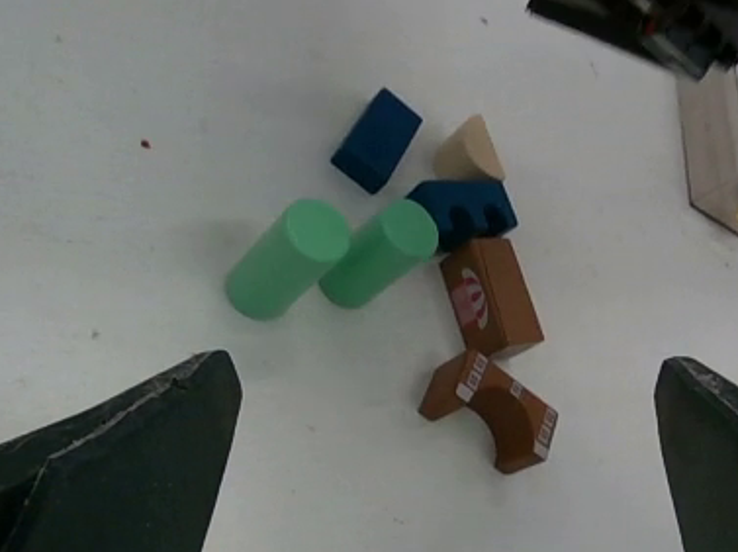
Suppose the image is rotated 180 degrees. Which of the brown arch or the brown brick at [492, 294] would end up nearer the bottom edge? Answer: The brown brick.
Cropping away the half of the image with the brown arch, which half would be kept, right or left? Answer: Left.
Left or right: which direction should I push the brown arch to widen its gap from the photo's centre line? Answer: Right.
